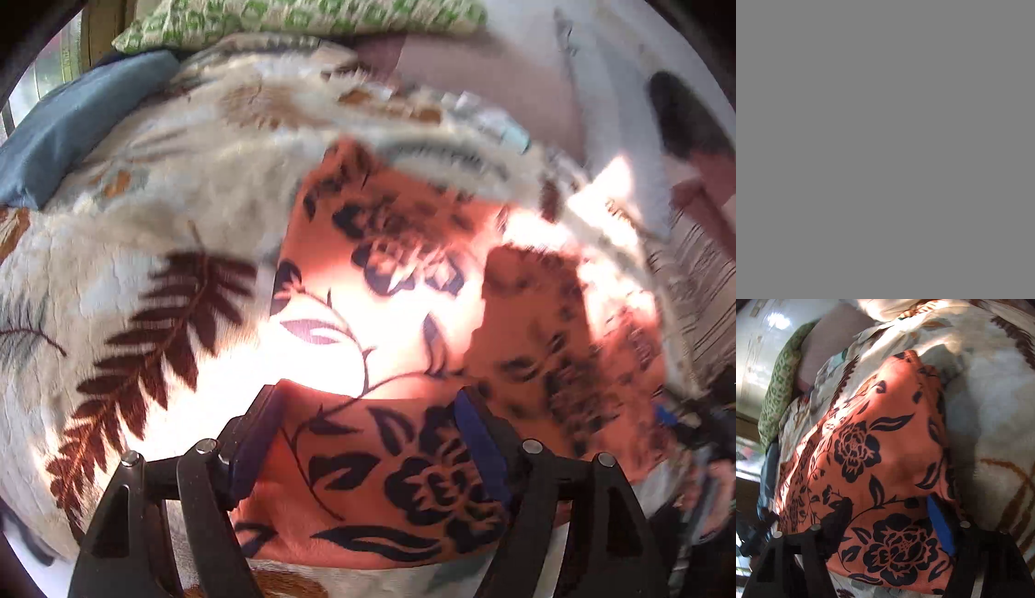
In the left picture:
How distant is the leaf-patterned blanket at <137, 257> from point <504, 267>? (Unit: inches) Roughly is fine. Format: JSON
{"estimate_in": 9}

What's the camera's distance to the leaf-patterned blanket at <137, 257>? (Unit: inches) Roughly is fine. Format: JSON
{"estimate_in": 5}

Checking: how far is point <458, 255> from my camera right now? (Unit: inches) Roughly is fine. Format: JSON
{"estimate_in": 6}

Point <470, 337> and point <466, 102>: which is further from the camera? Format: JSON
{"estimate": "point <466, 102>"}

